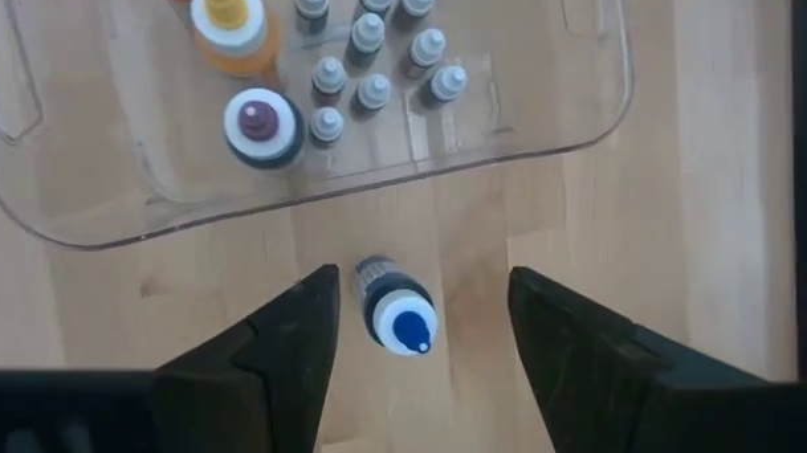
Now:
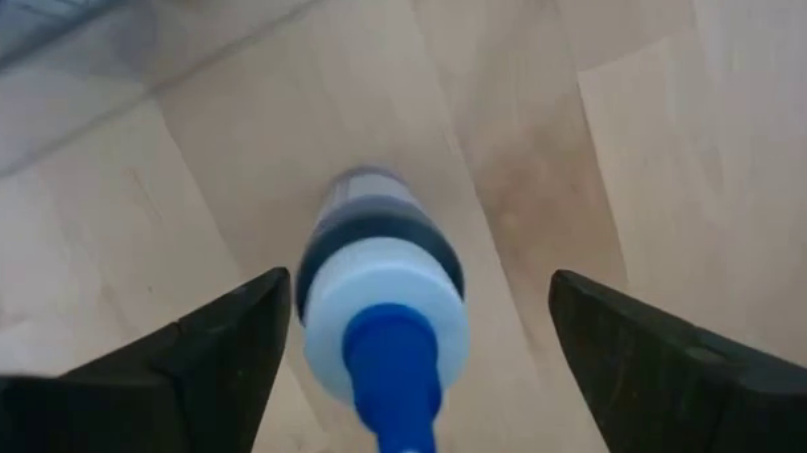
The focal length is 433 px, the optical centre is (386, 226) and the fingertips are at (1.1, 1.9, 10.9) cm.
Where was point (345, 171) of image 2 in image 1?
[372, 257]
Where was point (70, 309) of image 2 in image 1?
[195, 294]
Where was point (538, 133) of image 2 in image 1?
[481, 262]
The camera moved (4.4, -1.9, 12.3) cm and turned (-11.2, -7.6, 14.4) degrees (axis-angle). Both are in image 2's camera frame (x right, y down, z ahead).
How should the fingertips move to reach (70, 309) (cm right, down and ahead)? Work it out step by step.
Same point in image 1: (195, 294)
Lens distortion: small
Corrected for the turn = (195, 294) rotated by (11.2, 7.6, -14.4) degrees = (274, 244)
Parallax in x = 274 - 70 = 204 px
Pixels from centre = 274 - 386 = -112 px
Depth = (focal length * move right - pixels from centre * move ahead) / parallax = (433 * 4.4 - (-112) * 12.3) / 204 = (1905.2 - (-1377.6)) / 204 = 3282.8 / 204 = 16.1 cm
Right of the camera ≈ -11.9 cm
Down from the camera ≈ 3.1 cm
Offset = (right, down, depth) - fingertips = (-11.9, 3.1, 16.1) - (1.1, 1.9, 10.9) = (-13.0, 1.2, 5.2) cm
Would closing now pinch that exact spot? no
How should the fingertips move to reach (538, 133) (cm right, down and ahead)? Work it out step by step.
Same point in image 1: (481, 262)
Lens distortion: small
Corrected for the turn = (481, 262) rotated by (11.2, 7.6, -14.4) degrees = (540, 144)
Parallax in y = 144 - 133 = 11 px
Pixels from centre = 144 - 226 = -82 px
Depth = (focal length * move down - pixels from centre * move ahead) / parallax = (433 * (-1.9) - (-82) * 12.3) / 11 = (-822.7 - (-1008.6)) / 11 = 185.9 / 11 = 16.9 cm
Right of the camera = (x - centre x) * depth / focal length = (538 - 386) * 16.9 / 433 = 5.9 cm
Down from the camera = (y - centre y) * depth / focal length = (133 - 226) * 16.9 / 433 = -3.6 cm
Offset = (right, down, depth) - fingertips = (5.9, -3.6, 16.9) - (1.1, 1.9, 10.9) = (4.8, -5.5, 6.0) cm
Would closing now pinch that exact spot? no
